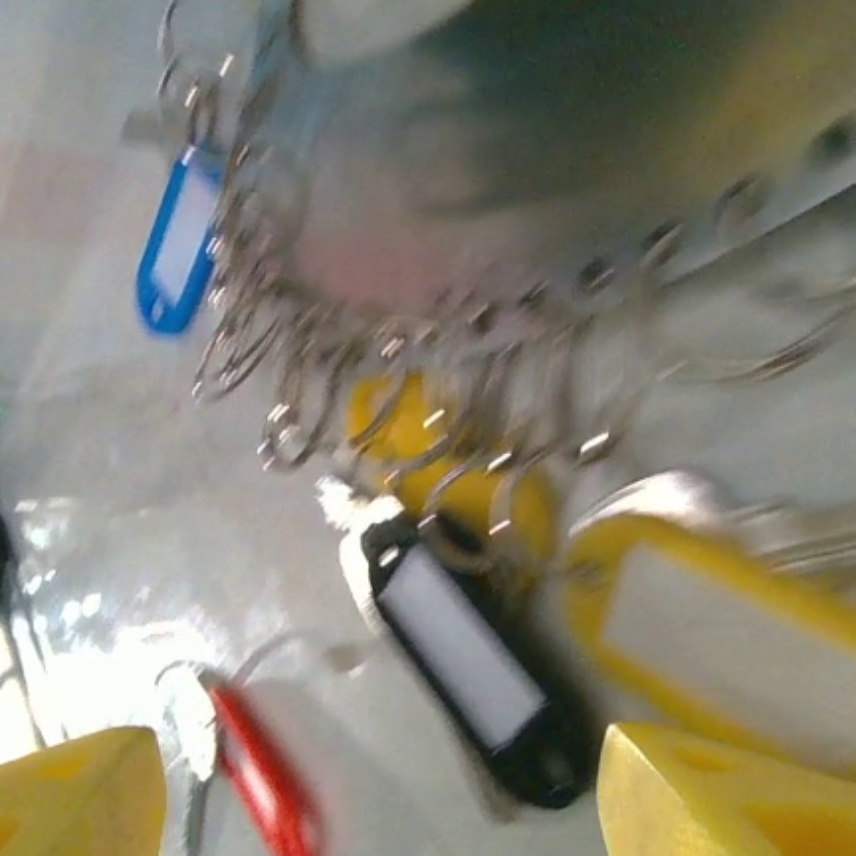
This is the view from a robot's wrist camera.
Which way should the end effector shift to line up with the blue-tagged key, left or right? Tell me briefly.
Left.
Check the wrist cam and decide if the hand goes up or down to aim at the blue-tagged key. Tell me briefly.
Direction: up.
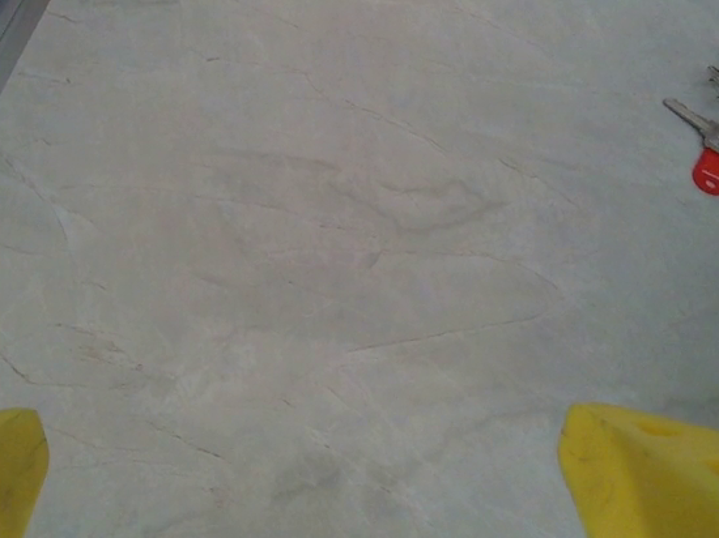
Which way should the end effector shift to line up with the red tag, left or right? Tell me briefly.
Right.
